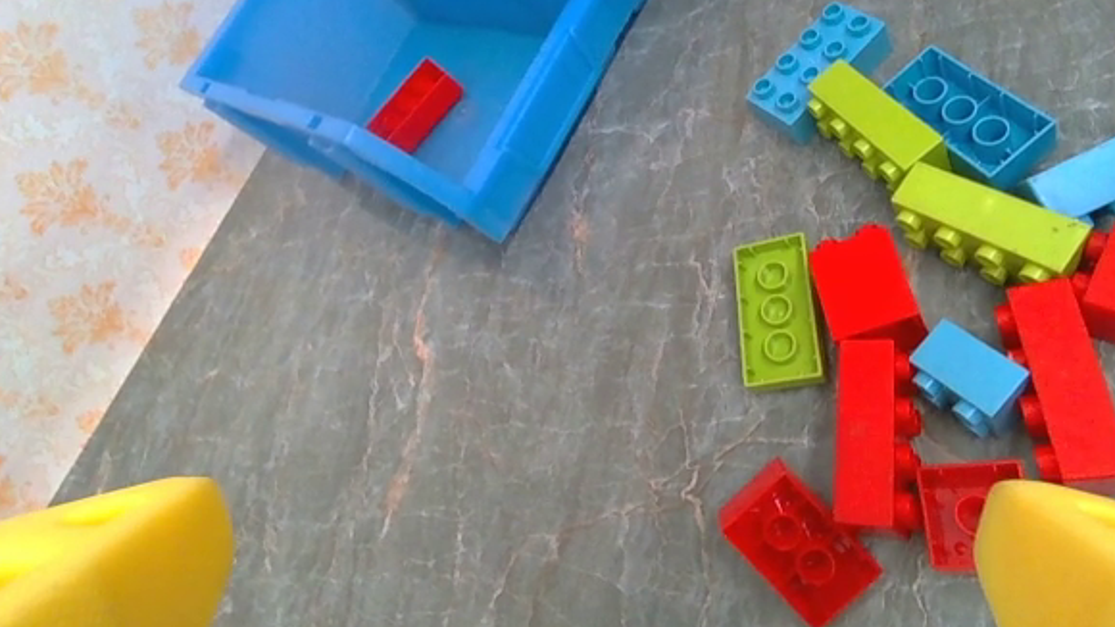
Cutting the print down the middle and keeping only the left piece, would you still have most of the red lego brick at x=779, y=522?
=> no
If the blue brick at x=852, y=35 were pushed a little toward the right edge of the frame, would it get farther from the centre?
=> yes
